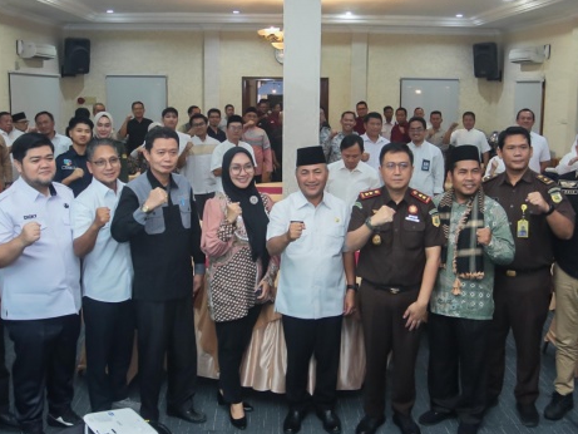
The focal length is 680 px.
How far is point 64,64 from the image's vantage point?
12.7 metres

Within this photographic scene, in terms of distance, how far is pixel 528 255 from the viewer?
3.51 metres

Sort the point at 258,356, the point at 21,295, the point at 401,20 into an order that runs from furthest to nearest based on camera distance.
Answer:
the point at 401,20
the point at 258,356
the point at 21,295

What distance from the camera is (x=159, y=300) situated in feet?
11.1

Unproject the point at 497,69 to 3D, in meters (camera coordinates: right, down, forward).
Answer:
(4.01, -2.84, 13.01)

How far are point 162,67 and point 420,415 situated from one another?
10874 mm

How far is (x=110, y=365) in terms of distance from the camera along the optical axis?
140 inches

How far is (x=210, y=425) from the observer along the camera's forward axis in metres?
3.77

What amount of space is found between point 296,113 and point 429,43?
824 cm

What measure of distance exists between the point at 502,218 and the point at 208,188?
13.6 feet

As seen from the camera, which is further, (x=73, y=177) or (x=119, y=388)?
(x=73, y=177)

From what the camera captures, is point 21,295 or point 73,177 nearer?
point 21,295

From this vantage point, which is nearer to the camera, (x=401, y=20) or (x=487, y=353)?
(x=487, y=353)

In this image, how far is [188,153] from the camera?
7.02 metres

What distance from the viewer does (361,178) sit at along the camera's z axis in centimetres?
521

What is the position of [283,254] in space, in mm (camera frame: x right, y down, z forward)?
(-26, 193, 3543)

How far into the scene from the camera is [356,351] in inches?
157

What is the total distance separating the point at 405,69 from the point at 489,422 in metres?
10.6

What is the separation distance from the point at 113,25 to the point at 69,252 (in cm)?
1075

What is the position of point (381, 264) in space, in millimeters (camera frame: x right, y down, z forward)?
(467, 236, 3412)

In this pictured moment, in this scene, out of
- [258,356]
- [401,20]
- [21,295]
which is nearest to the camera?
[21,295]

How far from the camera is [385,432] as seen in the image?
3686 millimetres

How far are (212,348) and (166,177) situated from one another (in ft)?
4.04
